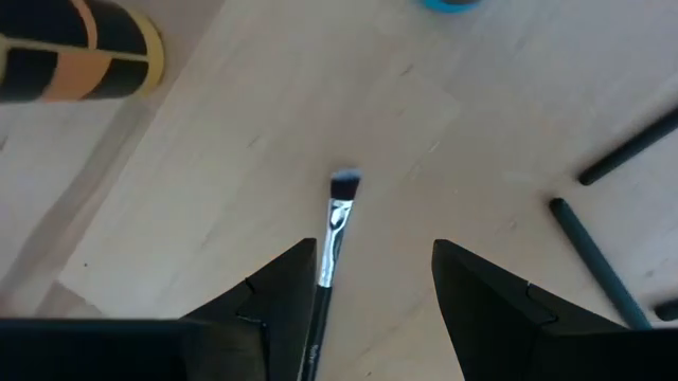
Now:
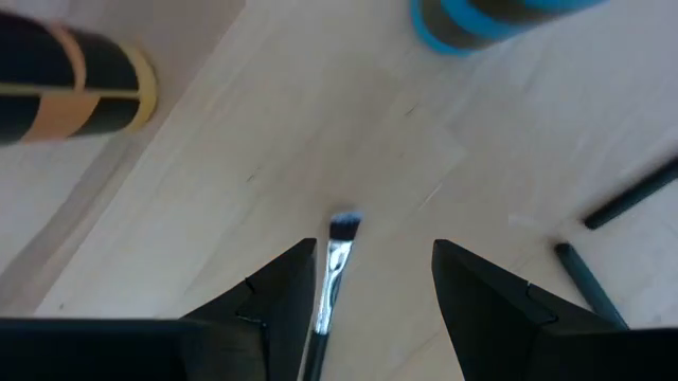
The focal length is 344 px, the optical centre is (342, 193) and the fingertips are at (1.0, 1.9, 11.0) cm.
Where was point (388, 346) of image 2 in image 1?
[389, 299]
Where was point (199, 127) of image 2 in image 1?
[205, 92]
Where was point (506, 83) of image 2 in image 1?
[503, 39]
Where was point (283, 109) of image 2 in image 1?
[283, 73]
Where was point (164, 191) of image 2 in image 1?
[174, 155]
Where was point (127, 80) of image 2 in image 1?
[136, 45]
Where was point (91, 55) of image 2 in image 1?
[101, 17]
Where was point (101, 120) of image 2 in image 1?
[113, 83]
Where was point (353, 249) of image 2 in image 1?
[354, 206]
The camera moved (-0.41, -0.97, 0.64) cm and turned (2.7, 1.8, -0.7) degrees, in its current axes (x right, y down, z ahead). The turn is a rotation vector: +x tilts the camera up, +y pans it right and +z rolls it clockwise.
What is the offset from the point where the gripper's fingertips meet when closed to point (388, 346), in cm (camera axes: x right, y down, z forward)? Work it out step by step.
Same point in image 1: (389, 299)
Lens distortion: small
Without the rotation = (389, 299) rotated by (-2.7, -1.8, 0.7) degrees = (377, 317)
Disparity in y = 317 - 346 = -29 px
Pixels from centre = 317 - 193 = 124 px
Depth = (focal length * move down - pixels from centre * move ahead) / disparity = (344 * (-0.97) - 124 * 0.64) / (-29) = (-333.68 - 79.36) / (-29) = -413.04 / (-29) = 14.2 cm
Right of the camera = (x - centre x) * depth / focal length = (388 - 342) * 14.2 / 344 = 1.9 cm
Down from the camera = (y - centre y) * depth / focal length = (346 - 193) * 14.2 / 344 = 6.3 cm
Offset = (right, down, depth) - fingertips = (1.9, 6.3, 14.2) - (1.0, 1.9, 11.0) = (0.9, 4.4, 3.2) cm
Between the fingers? no
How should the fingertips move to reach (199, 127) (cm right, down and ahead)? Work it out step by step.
Same point in image 1: (205, 92)
Lens distortion: small
Without the rotation = (205, 92) rotated by (-2.7, -1.8, 0.7) degrees = (195, 106)
Disparity in y = 106 - 127 = -21 px
Pixels from centre = 106 - 193 = -87 px
Depth = (focal length * move down - pixels from centre * move ahead) / disparity = (344 * (-0.97) - (-87) * 0.64) / (-21) = (-333.68 - (-55.68)) / (-21) = -278 / (-21) = 13.2 cm
Right of the camera = (x - centre x) * depth / focal length = (199 - 342) * 13.2 / 344 = -5.5 cm
Down from the camera = (y - centre y) * depth / focal length = (127 - 193) * 13.2 / 344 = -2.5 cm
Offset = (right, down, depth) - fingertips = (-5.5, -2.5, 13.2) - (1.0, 1.9, 11.0) = (-6.5, -4.4, 2.2) cm
Between the fingers? no
